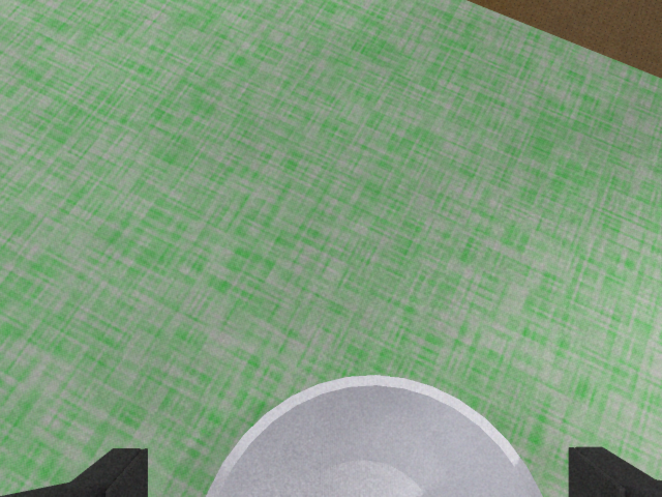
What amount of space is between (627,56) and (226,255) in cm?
137.4

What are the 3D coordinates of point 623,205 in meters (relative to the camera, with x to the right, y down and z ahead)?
(0.127, -0.019, 0.237)

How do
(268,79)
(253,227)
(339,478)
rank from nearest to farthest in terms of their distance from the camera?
(339,478) → (253,227) → (268,79)

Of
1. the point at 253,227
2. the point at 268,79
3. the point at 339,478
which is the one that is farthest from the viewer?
the point at 268,79

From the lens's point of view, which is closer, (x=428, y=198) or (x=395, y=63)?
(x=428, y=198)

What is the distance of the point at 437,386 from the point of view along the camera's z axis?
0.204m

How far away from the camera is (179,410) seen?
197 mm

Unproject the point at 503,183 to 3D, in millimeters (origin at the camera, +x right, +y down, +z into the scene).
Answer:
(75, -28, 238)

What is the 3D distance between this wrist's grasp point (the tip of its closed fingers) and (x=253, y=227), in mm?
115

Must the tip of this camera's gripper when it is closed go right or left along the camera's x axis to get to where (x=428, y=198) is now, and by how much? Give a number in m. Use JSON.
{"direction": "right", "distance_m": 0.035}

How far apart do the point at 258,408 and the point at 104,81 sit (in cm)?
16.2

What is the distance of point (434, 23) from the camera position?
27.0cm

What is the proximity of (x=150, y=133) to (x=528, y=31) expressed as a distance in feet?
0.620

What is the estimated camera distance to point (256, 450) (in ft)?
0.538

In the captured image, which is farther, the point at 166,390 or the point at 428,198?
the point at 428,198

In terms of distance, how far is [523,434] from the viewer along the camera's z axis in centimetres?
19.9

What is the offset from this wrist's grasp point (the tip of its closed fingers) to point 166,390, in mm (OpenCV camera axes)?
(-68, -8, 58)

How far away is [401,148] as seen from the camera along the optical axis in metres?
0.242

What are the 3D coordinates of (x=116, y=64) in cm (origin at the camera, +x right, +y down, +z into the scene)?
(-9.9, -8.5, 25.2)

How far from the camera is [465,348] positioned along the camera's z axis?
21.0 cm

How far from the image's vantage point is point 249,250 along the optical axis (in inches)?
8.71

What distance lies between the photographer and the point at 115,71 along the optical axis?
0.822ft

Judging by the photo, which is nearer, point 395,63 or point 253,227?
point 253,227

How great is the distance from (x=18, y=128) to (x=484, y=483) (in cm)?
23.2

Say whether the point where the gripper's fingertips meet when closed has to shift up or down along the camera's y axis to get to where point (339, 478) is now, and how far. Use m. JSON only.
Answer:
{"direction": "down", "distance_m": 0.019}

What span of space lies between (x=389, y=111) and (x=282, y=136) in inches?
1.98

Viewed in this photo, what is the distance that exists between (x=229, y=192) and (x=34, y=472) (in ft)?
0.408
